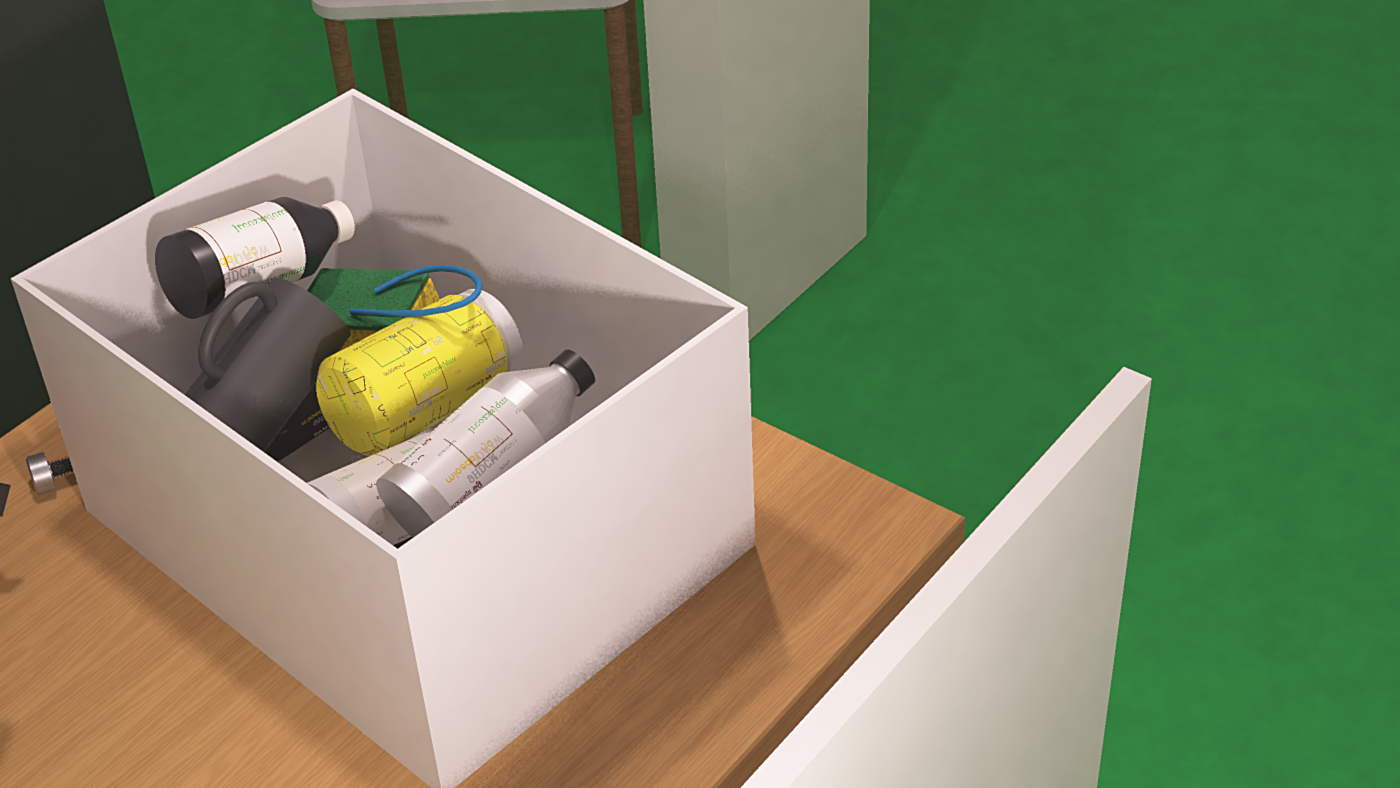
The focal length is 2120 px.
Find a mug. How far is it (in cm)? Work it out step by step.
Pixel: (265, 358)
Edge pixels: (210, 316), (309, 390)
Span in pixels = sqrt((309 - 210)^2 + (390 - 316)^2) = 124 px
True span: about 8.8 cm
Depth = focal length * true span / span in pixels = 2120 * 8.8 / 124 = 150.5 cm
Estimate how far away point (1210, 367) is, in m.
2.905
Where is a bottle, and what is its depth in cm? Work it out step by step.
Pixel: (483, 440)
Edge pixels: (386, 505), (586, 362)
Span in pixels = sqrt((586 - 386)^2 + (505 - 362)^2) = 246 px
True span: about 16.2 cm
Depth = focal length * true span / span in pixels = 2120 * 16.2 / 246 = 139.6 cm
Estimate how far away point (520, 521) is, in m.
1.291
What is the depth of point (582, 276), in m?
1.487
